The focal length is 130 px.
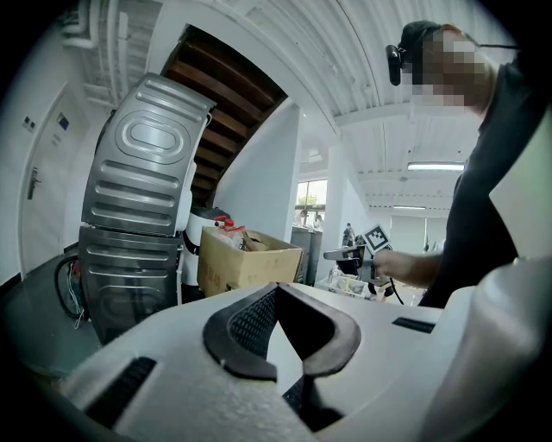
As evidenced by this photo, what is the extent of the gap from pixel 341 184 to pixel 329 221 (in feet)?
1.815

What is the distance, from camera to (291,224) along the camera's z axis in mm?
1195

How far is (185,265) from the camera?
3.729ft

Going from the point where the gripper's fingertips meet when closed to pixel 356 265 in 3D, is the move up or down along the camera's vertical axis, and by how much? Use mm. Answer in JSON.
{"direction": "down", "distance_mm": 88}

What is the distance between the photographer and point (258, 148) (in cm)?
161.8

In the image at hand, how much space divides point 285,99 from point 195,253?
6.508 feet

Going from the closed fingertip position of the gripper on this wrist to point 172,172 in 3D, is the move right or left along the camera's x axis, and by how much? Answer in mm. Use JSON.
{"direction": "left", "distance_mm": 524}

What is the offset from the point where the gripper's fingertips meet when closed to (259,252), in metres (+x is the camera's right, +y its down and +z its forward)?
(-0.089, 0.119, 0.529)

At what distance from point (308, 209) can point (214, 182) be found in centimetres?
308.8

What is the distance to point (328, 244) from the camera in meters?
1.699

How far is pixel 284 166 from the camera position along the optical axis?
126.0 cm

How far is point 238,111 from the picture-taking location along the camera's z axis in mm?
1263

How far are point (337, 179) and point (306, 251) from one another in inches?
43.75

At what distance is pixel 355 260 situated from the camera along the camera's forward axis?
1.110ft

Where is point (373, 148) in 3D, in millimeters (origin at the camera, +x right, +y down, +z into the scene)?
(1845, -1314, 1936)

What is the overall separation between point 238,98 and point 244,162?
2.781 ft

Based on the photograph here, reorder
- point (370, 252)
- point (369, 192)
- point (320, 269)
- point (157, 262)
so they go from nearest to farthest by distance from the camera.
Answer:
point (370, 252) → point (157, 262) → point (320, 269) → point (369, 192)

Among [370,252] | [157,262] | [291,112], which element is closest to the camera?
[370,252]

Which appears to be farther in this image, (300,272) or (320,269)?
(320,269)

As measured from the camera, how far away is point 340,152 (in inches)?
68.82

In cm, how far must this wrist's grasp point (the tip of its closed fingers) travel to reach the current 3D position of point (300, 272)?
156.7

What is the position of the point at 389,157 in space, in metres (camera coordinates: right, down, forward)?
(2.316, -1.231, 2.016)

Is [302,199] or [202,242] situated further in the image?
[302,199]

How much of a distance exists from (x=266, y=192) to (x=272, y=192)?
90 millimetres

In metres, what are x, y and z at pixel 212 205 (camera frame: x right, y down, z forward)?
(-1.210, -0.252, 2.376)

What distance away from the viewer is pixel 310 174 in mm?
3871

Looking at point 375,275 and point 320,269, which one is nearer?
point 375,275
